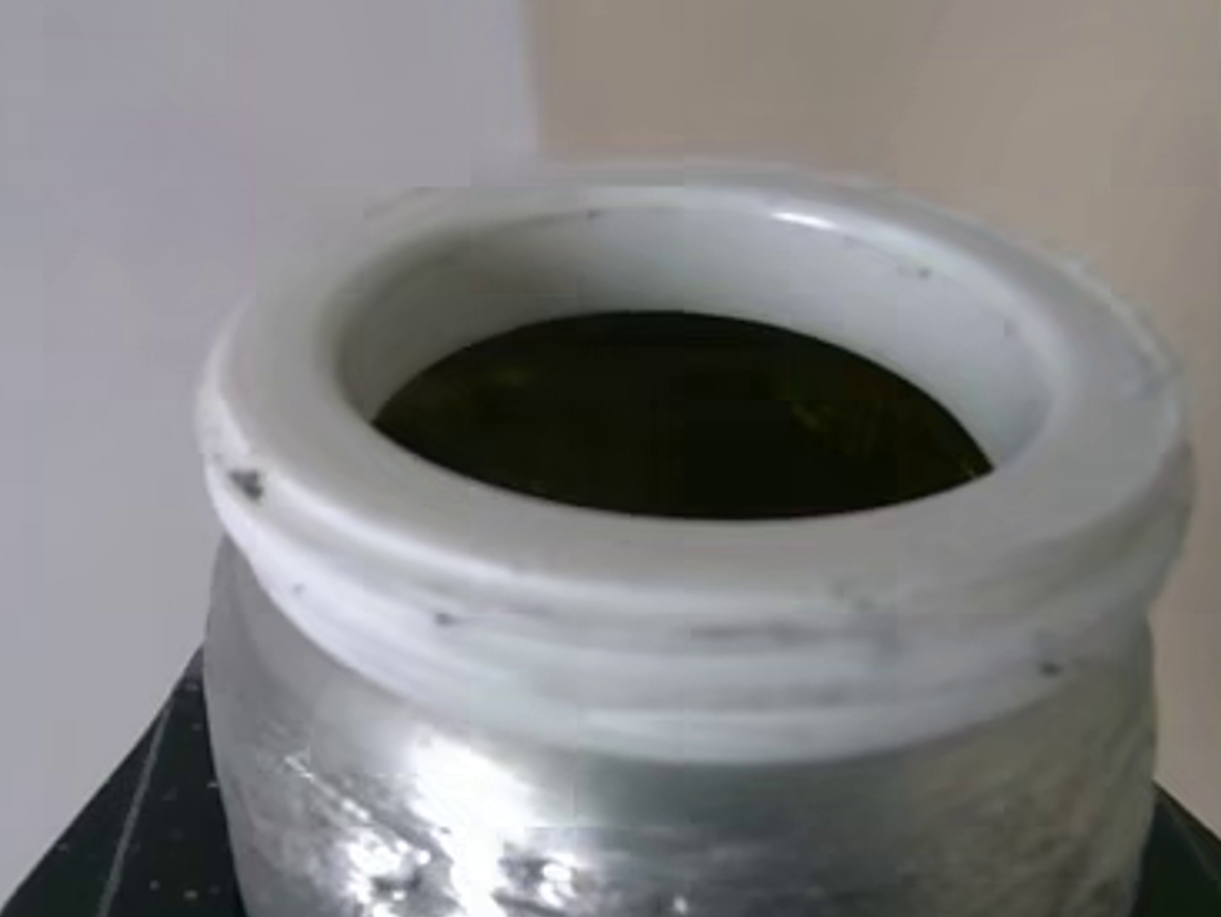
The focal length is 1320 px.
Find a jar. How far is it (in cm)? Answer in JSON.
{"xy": [712, 845], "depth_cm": 5.2}
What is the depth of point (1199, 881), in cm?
6.9
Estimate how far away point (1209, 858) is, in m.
0.071
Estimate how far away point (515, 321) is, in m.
0.067
